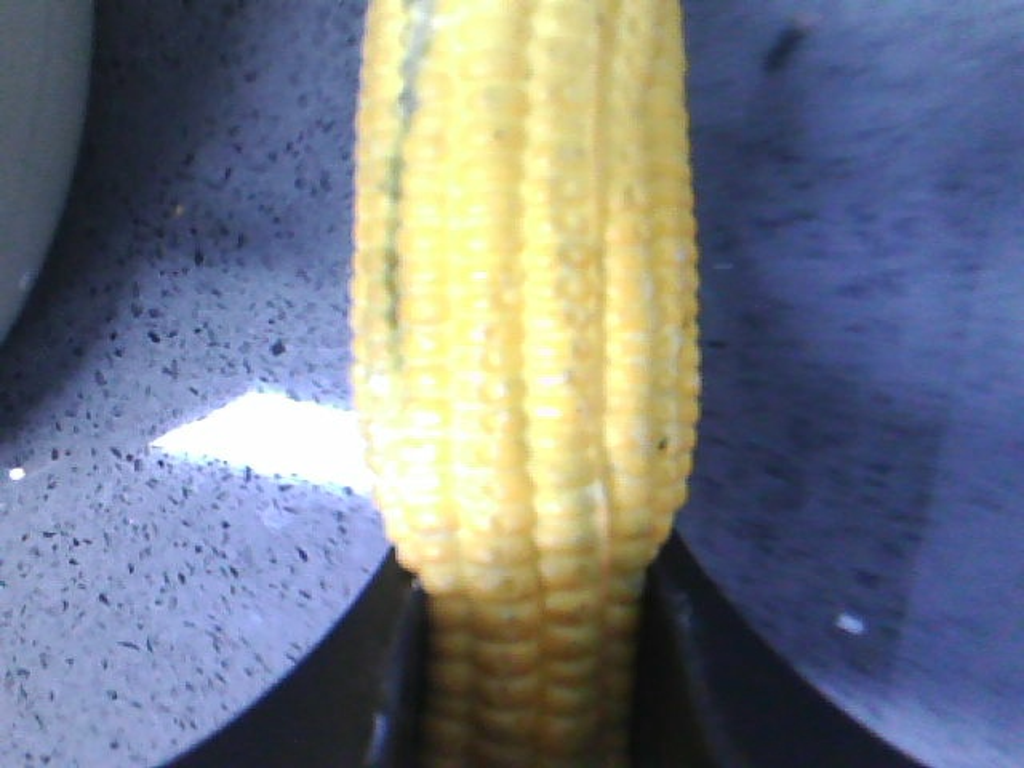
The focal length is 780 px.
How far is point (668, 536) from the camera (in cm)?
9.7
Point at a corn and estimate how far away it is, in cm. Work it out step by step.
Position in the image: (524, 276)
Edge pixels: (354, 385), (698, 380)
Apparent span = sqrt((698 - 354)**2 + (385 - 380)**2) = 344 px
Actual span ~ 4.4 cm
Distance from the camera = focal length * actual span / apparent span = 780 * 4.4 / 344 = 10.0 cm
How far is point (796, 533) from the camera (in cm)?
16.2
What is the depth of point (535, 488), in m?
0.090
